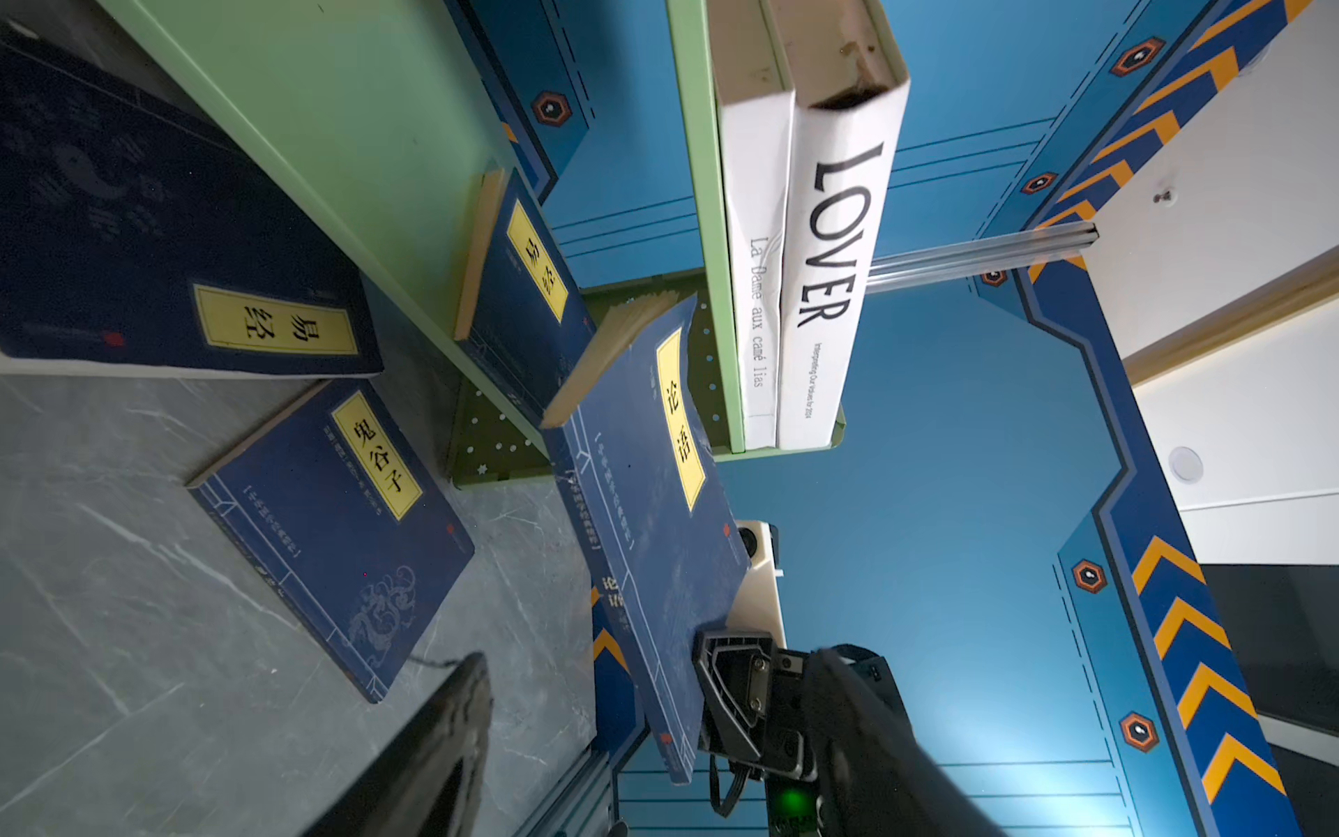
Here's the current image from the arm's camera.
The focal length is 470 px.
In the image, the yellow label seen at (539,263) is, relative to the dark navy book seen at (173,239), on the right.
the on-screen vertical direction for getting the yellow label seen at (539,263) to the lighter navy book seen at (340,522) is down
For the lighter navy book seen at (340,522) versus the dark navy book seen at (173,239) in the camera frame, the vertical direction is down.
